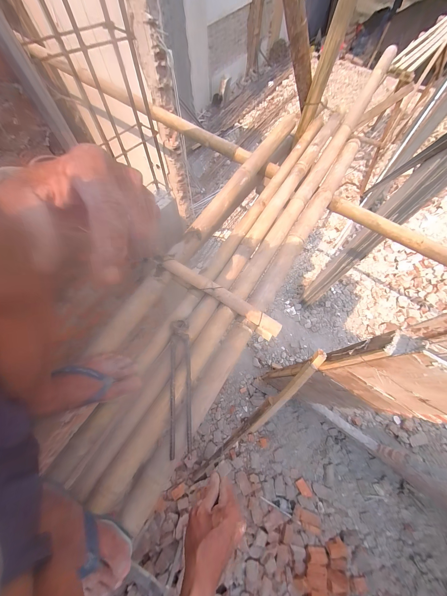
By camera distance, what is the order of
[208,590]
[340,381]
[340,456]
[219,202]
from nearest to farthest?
[208,590]
[219,202]
[340,381]
[340,456]

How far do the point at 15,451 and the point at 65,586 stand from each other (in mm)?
183

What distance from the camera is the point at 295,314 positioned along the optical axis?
8.550ft

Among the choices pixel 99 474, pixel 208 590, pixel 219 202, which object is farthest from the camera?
pixel 219 202

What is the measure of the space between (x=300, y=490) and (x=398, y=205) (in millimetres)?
2454

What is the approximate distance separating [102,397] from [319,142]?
1040 mm

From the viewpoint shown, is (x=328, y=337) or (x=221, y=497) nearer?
(x=221, y=497)

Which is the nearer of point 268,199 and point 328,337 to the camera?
point 268,199

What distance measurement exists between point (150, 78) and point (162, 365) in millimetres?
1771

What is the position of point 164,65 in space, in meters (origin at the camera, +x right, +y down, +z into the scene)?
(-0.372, -1.458, 1.323)

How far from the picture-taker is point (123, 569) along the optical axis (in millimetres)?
372

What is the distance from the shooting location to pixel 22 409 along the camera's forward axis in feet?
1.014

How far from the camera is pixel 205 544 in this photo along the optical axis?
0.294 metres

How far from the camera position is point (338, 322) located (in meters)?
2.495

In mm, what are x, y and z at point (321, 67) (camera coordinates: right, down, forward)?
(322, -756, 694)

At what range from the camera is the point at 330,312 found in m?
2.559

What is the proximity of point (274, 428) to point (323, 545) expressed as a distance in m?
0.918

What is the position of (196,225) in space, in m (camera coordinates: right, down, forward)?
(-0.083, -0.225, 0.657)

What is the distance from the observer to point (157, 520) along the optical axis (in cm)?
180.0

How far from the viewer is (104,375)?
1.551 ft

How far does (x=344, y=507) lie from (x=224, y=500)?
2.484 metres

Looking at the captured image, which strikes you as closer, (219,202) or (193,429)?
(193,429)

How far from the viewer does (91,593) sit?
366 mm
